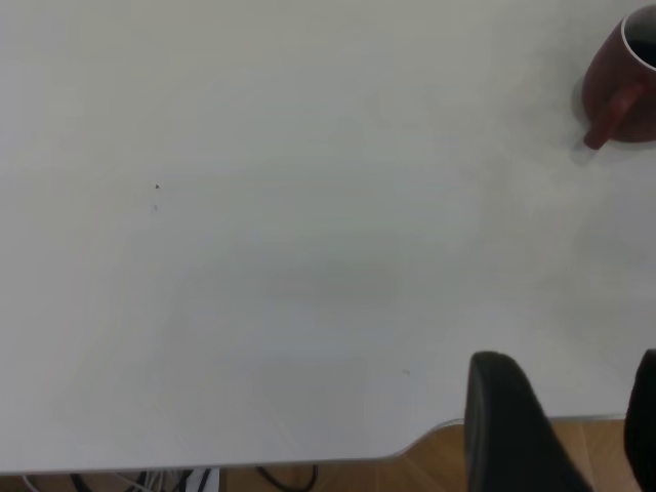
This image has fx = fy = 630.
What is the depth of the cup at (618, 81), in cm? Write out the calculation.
True size ≈ 10.2 cm
Opposite edges: (618, 25), (618, 140)
Apparent size = 140 − 25 = 115 px
Distance = focal length × true size ÷ apparent size = 630 × 10.2 ÷ 115 = 55.9 cm
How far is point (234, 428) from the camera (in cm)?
46.4
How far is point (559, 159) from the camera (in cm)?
56.2
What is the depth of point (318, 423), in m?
0.47
